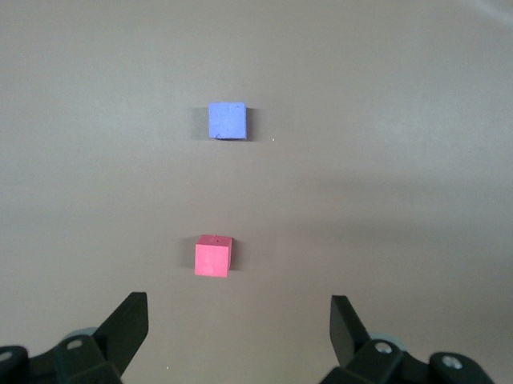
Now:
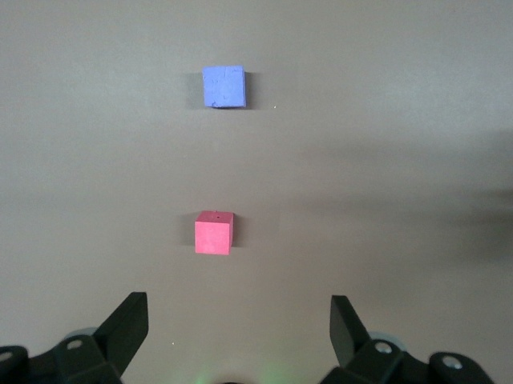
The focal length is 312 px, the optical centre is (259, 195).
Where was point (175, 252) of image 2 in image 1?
[175, 274]
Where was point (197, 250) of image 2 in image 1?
[196, 272]
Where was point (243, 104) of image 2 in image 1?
[244, 136]
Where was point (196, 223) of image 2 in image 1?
[197, 246]
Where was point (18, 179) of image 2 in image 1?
[27, 201]
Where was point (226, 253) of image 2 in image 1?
[224, 275]
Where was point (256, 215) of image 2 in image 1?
[254, 240]
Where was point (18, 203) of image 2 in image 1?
[25, 224]
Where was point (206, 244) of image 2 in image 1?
[205, 266]
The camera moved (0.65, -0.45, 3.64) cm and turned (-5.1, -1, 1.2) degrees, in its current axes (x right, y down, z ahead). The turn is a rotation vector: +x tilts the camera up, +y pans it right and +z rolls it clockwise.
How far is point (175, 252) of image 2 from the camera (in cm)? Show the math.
In image 1: (175, 274)
Lens distortion: small
Without the rotation = (175, 274) rotated by (5.1, 1, -1.2) degrees = (184, 246)
Parallax in x = 184 − 175 = 9 px, too small to triangulate
Depth by eye ≈ 61.1 cm
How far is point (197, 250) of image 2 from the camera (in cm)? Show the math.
In image 1: (196, 272)
Lens distortion: small
Without the rotation = (196, 272) rotated by (5.1, 1, -1.2) degrees = (204, 244)
Parallax in x = 204 − 197 = 7 px, too small to triangulate
Depth by eye ≈ 54.5 cm
